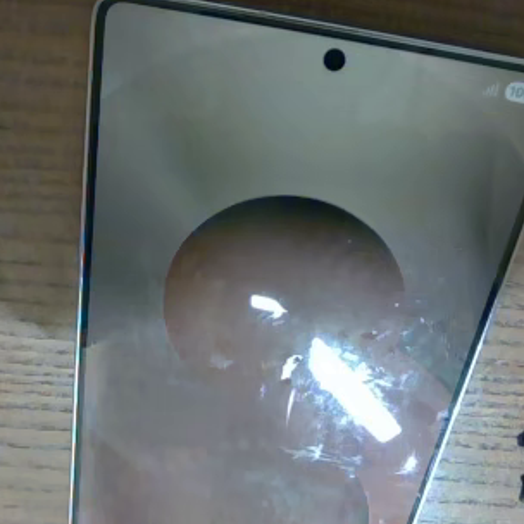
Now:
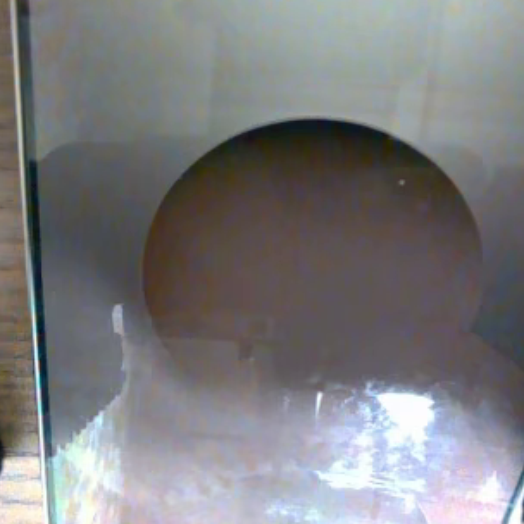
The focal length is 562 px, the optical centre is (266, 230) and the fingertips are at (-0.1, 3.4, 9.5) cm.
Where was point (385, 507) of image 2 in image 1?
[332, 476]
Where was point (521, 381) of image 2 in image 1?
[433, 385]
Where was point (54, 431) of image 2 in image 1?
[86, 405]
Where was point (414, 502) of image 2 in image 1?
[353, 473]
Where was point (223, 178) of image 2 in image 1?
[224, 232]
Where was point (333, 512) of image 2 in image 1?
[293, 480]
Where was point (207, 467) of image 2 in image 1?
[199, 442]
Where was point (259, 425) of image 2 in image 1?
[241, 411]
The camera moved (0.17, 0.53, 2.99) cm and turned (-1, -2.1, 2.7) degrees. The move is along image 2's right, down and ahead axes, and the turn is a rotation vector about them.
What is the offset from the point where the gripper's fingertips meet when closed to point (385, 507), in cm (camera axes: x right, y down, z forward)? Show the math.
Same point in image 1: (332, 476)
Lens distortion: small
Without the rotation = (332, 476) rotated by (1, 2.1, -2.7) degrees = (364, 462)
Parallax in y = 462 - 507 = -45 px
Pixels from centre = 462 - 230 = 232 px
Depth = (focal length · move down - pixels from centre · move ahead) / parallax = (562 · 0.53 - 232 · 2.99) / (-45) = (297.86 - 693.68) / (-45) = -395.82 / (-45) = 8.8 cm
Right of the camera = (x - centre x) · depth / focal length = (385 - 266) · 8.8 / 562 = 1.9 cm
Down from the camera = (y - centre y) · depth / focal length = (507 - 230) · 8.8 / 562 = 4.3 cm
Offset = (right, down, depth) - fingertips = (1.9, 4.3, 8.8) - (-0.1, 3.4, 9.5) = (2.0, 0.9, -0.7) cm
If I closed now, would that point be between the fingertips? yes
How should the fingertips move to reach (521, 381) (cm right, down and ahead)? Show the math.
Same point in image 1: (433, 385)
Lens distortion: small
Without the rotation = (433, 385) rotated by (1, 2.1, -2.7) degrees = (462, 368)
Parallax in x = 462 - 521 = -59 px
Pixels from centre = 462 - 266 = 196 px
Depth = (focal length · move right - pixels from centre · move ahead) / parallax = (562 · 0.17 - 196 · 2.99) / (-59) = (95.54 - 586.04) / (-59) = -490.5 / (-59) = 8.3 cm
Right of the camera = (x - centre x) · depth / focal length = (521 - 266) · 8.3 / 562 = 3.8 cm
Down from the camera = (y - centre y) · depth / focal length = (381 - 230) · 8.3 / 562 = 2.2 cm
Offset = (right, down, depth) - fingertips = (3.8, 2.2, 8.3) - (-0.1, 3.4, 9.5) = (3.9, -1.2, -1.2) cm
If I closed now, would that point be between the fingertips? maybe
